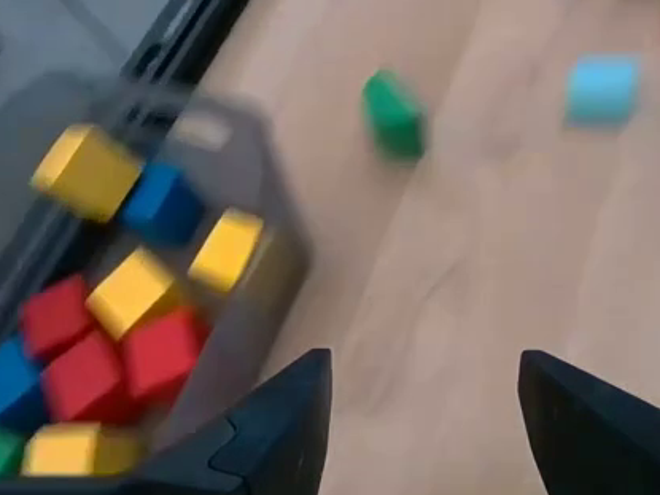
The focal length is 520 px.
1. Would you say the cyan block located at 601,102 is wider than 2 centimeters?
Yes.
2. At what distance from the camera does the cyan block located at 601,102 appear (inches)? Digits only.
9.9
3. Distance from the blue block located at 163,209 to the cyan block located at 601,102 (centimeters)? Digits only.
22.4
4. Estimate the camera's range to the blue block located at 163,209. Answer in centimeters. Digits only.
25.7
